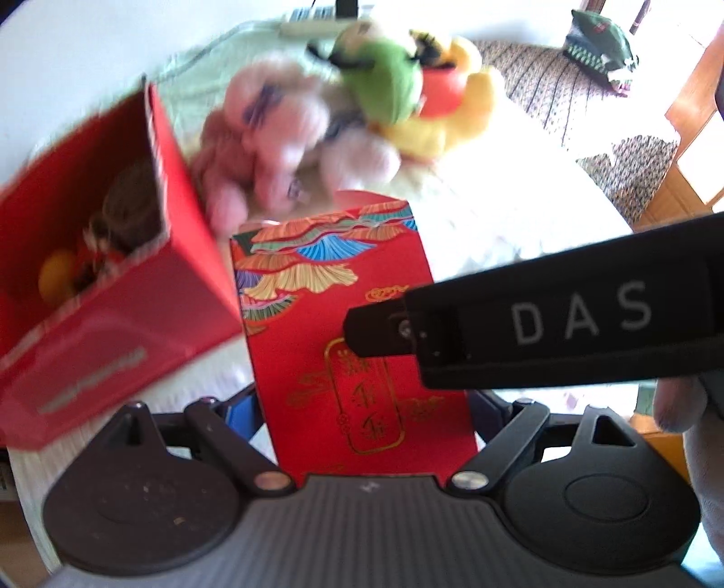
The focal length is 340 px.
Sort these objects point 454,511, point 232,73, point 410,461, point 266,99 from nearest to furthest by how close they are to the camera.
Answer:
point 454,511 < point 410,461 < point 266,99 < point 232,73

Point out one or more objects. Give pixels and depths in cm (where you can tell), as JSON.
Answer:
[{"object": "small red gift box", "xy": [339, 315], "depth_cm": 12.0}, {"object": "large open red carton", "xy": [113, 316], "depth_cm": 14.7}, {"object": "orange ball", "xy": [56, 277]}]

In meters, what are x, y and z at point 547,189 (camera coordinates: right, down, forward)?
(0.185, -0.119, 0.312)

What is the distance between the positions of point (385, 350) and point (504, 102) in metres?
0.43

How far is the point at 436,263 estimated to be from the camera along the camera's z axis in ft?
0.90

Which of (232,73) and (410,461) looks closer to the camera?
(410,461)

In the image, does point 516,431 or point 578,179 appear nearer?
point 516,431

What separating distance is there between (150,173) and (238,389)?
235 millimetres

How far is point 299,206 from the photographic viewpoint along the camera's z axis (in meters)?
0.29

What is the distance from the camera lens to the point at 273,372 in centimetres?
11.4

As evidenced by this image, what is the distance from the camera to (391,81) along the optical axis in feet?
0.76

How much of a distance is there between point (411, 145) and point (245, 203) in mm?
169

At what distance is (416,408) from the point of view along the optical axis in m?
0.12

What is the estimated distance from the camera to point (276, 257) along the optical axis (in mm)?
121

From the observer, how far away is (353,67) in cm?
23.2

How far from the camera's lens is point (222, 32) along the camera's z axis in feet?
1.48

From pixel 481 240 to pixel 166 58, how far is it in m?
0.66

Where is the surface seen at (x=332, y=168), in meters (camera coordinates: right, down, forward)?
(-0.037, -0.120, 0.288)
